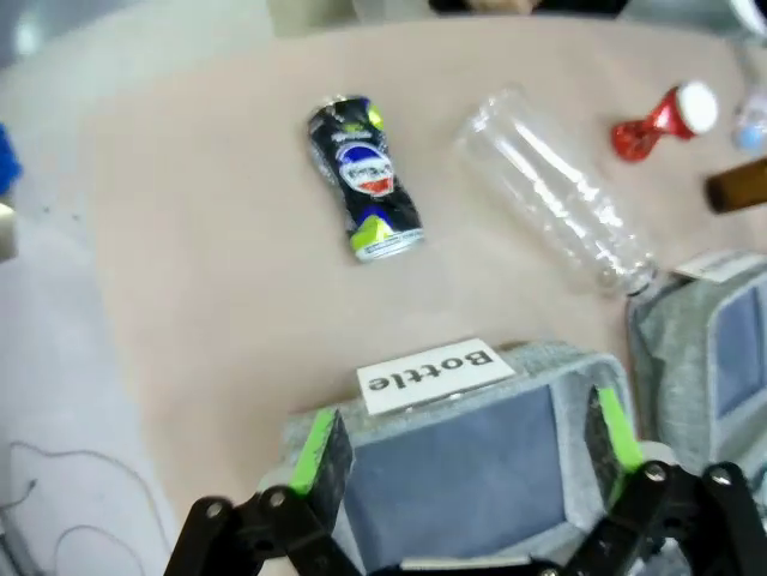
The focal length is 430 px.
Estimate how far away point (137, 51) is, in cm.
98.2
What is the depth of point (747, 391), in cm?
42.4
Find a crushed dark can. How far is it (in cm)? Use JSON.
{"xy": [348, 138], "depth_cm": 31.9}
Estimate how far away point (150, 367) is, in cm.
33.5
